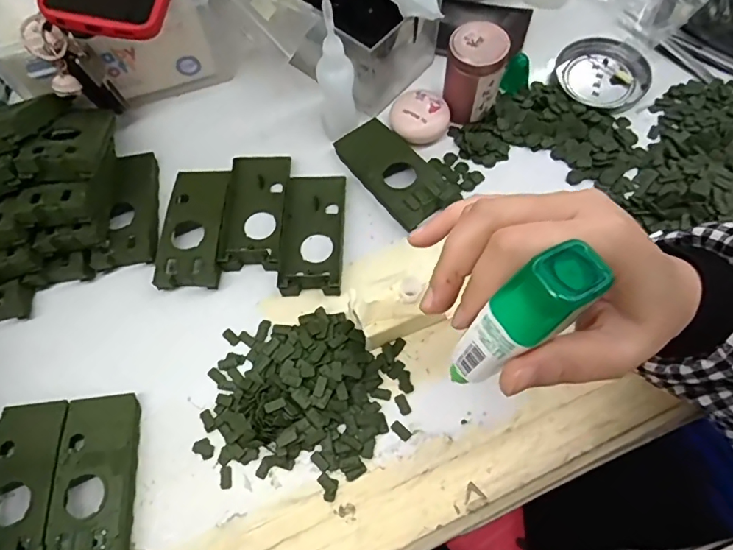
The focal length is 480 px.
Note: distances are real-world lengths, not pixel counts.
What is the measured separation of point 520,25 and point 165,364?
437 millimetres

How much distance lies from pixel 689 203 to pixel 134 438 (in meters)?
0.432

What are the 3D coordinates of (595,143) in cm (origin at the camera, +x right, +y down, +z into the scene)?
(18.7, -10.5, 40.3)

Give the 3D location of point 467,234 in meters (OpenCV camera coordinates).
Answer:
(0.041, -0.016, 0.199)

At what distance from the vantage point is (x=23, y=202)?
13.51 inches

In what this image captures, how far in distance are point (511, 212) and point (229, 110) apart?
0.335 m

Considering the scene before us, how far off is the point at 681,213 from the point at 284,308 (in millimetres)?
306

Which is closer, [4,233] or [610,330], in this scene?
[610,330]

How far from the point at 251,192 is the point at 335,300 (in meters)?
0.119

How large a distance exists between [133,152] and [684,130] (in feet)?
1.518

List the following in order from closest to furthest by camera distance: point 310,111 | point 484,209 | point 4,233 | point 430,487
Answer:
point 484,209 < point 430,487 < point 4,233 < point 310,111

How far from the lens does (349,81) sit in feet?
1.287

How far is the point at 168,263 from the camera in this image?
365mm

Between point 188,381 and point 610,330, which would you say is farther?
point 188,381

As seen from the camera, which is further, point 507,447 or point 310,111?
point 310,111

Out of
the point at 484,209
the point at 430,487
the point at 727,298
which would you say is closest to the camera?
the point at 484,209

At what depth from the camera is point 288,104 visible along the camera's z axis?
17.56 inches

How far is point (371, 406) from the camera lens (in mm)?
327

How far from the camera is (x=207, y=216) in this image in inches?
14.98

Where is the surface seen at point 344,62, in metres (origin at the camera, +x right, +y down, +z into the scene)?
(-0.017, -0.160, 0.380)

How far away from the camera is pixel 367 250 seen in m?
0.381

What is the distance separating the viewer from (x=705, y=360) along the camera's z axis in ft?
0.744

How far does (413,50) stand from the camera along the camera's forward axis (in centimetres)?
44.4
